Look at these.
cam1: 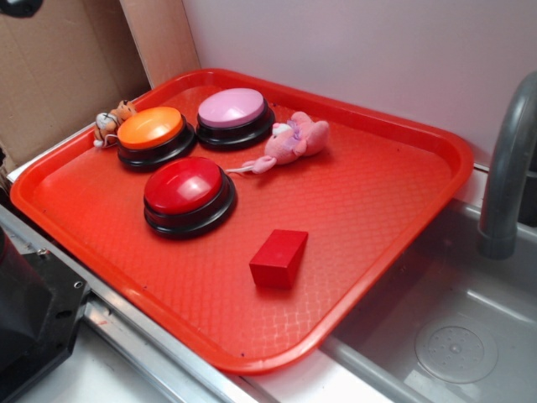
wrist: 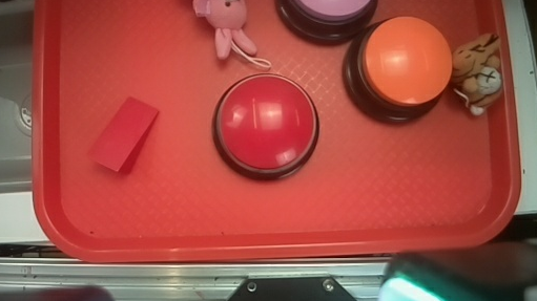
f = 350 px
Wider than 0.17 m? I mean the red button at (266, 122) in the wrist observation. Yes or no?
No.
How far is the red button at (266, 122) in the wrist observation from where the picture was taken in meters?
0.270
